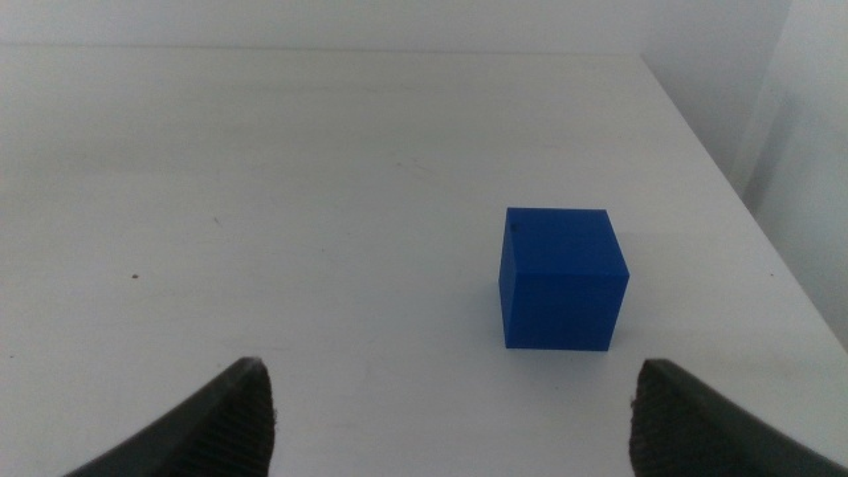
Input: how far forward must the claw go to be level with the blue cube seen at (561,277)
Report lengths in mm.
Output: about 148 mm
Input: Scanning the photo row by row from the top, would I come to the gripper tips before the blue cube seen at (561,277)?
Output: no
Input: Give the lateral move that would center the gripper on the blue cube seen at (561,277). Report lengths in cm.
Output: right by 5.4 cm
